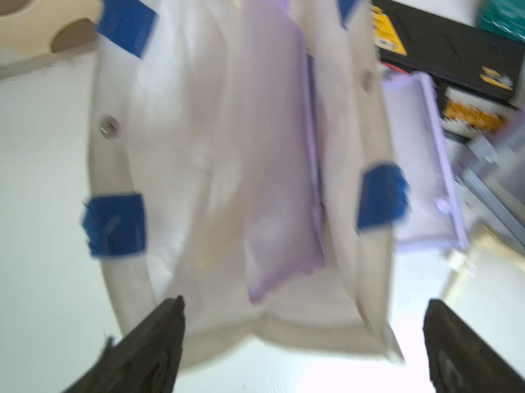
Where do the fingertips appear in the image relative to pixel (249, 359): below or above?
above

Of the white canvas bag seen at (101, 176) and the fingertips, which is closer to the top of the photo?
the white canvas bag seen at (101, 176)

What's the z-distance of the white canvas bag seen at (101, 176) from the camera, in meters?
0.178 meters

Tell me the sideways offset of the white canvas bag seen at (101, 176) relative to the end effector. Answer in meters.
0.130 meters to the left

